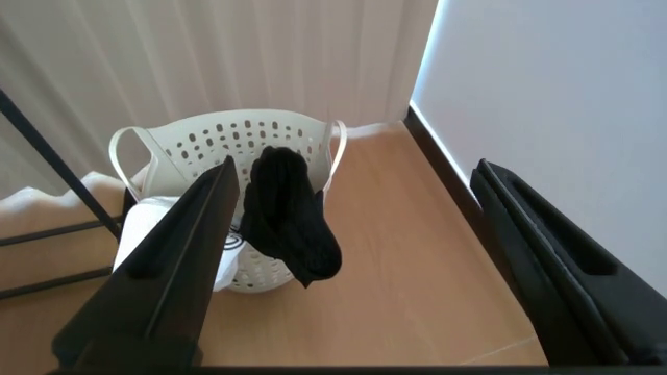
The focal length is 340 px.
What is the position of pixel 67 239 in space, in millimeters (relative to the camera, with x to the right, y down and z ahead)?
(-761, 146, 956)

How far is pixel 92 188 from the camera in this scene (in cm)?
107.3

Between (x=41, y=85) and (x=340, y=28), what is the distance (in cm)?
77.9

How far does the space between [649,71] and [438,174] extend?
67.5 centimetres

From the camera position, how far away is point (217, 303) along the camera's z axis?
0.855 m

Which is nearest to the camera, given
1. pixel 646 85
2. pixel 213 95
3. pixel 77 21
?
pixel 646 85

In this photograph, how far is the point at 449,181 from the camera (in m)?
1.118

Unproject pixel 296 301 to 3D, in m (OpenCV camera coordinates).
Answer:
(-0.093, 0.292, 0.870)

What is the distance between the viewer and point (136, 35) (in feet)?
2.614

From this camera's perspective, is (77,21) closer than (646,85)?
No

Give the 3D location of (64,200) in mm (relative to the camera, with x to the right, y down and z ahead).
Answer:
(-837, 38, 1039)

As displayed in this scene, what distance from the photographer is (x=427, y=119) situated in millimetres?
1177

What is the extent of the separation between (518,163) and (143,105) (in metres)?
1.022

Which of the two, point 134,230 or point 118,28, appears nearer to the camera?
point 134,230

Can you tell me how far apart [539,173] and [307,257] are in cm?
57.5

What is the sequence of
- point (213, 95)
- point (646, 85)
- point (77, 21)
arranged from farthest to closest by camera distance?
point (213, 95) > point (77, 21) > point (646, 85)

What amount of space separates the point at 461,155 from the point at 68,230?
3.887ft

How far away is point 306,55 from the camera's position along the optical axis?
0.977m

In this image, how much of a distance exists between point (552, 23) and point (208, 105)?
886 mm

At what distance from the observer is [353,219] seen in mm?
1049

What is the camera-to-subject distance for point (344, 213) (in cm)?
106.4

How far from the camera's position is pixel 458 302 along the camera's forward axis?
890 millimetres

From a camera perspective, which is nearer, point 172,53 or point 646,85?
point 646,85
